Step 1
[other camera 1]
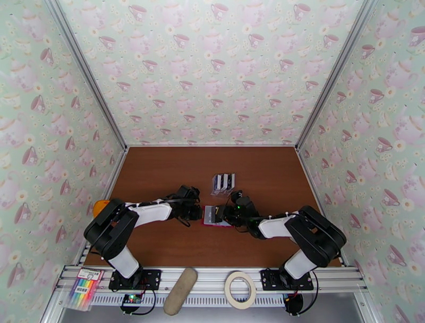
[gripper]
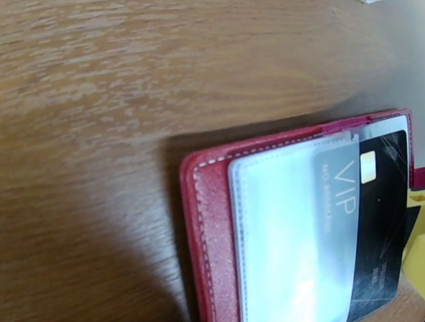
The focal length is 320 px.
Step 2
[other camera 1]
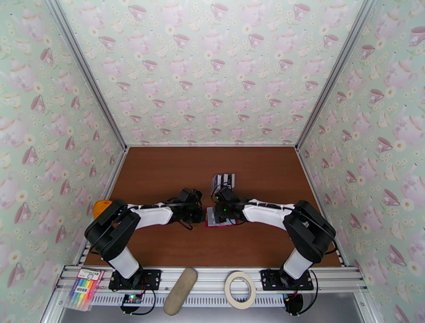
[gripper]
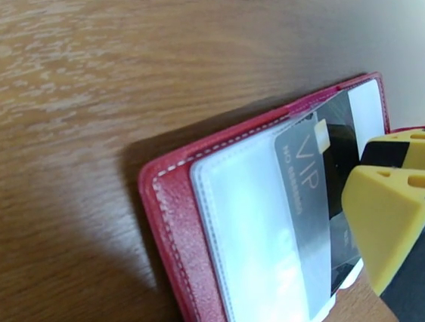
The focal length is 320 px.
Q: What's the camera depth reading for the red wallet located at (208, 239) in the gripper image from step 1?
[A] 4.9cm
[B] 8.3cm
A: [B] 8.3cm
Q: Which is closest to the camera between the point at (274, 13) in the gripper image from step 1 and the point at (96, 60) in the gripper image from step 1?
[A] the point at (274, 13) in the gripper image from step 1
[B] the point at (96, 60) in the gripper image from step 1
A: [B] the point at (96, 60) in the gripper image from step 1
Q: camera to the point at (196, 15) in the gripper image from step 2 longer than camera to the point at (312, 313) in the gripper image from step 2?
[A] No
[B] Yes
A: [A] No
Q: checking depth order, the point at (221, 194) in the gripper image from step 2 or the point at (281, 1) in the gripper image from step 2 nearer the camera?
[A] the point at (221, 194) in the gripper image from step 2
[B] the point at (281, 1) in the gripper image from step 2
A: [A] the point at (221, 194) in the gripper image from step 2
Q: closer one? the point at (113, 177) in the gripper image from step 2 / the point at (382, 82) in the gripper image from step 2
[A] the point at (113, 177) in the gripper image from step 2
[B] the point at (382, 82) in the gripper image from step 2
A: [A] the point at (113, 177) in the gripper image from step 2
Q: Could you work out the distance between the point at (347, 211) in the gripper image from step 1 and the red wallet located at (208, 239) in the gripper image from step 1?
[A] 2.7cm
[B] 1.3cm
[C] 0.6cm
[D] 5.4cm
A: [D] 5.4cm
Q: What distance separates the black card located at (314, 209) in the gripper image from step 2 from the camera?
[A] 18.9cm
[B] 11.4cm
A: [B] 11.4cm
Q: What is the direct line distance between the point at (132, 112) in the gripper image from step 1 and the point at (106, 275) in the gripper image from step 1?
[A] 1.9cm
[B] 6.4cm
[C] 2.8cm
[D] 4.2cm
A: [D] 4.2cm
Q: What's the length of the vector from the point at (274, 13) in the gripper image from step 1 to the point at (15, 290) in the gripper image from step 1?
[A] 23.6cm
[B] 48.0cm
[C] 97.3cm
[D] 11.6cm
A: [D] 11.6cm
